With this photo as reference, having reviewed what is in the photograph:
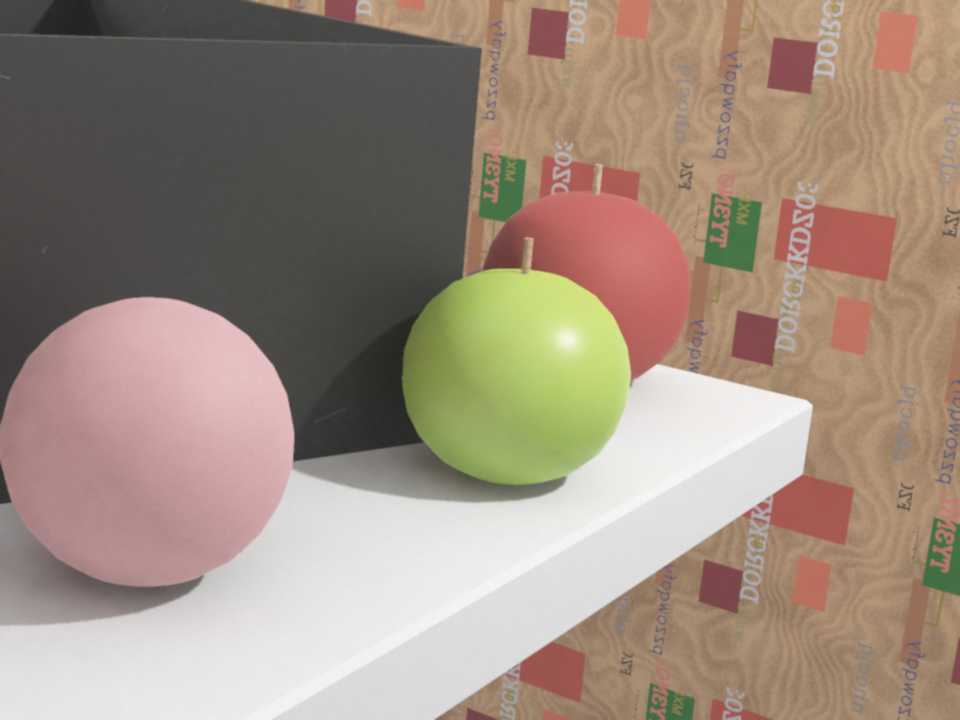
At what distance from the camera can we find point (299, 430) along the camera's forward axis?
1.515 feet

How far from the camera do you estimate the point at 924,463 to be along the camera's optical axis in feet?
3.00

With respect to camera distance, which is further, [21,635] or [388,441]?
[388,441]

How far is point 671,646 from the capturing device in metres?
1.03

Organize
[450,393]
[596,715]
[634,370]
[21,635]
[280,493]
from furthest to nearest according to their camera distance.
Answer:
[596,715]
[634,370]
[450,393]
[280,493]
[21,635]

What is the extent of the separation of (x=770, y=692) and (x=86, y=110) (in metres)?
0.71

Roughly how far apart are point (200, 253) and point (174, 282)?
1.0 cm

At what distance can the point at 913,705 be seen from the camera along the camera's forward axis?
0.95 meters

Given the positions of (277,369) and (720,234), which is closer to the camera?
(277,369)

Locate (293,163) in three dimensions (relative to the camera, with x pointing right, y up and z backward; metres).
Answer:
(-0.051, 0.054, -0.437)

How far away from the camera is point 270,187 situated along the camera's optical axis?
0.43 meters

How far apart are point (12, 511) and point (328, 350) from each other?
10.1cm

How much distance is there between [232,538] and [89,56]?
128 mm

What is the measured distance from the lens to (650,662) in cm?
104.0

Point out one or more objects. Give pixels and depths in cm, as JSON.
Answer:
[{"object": "ball", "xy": [146, 442], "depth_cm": 33.8}]

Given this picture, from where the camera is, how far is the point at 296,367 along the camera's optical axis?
455 mm

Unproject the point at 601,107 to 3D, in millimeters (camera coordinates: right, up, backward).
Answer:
(75, 156, -984)

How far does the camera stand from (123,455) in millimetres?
337
